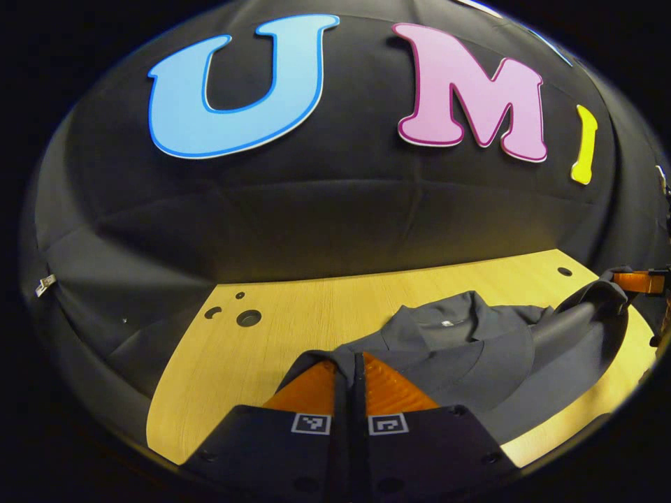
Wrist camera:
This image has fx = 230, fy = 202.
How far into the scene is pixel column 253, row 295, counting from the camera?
I'd estimate 479 mm.
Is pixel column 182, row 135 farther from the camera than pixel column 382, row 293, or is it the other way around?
Pixel column 382, row 293, by depth.
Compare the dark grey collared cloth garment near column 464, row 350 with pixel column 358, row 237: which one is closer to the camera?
It looks like the dark grey collared cloth garment near column 464, row 350 is nearer.
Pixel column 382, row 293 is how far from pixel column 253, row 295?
roughly 289 mm
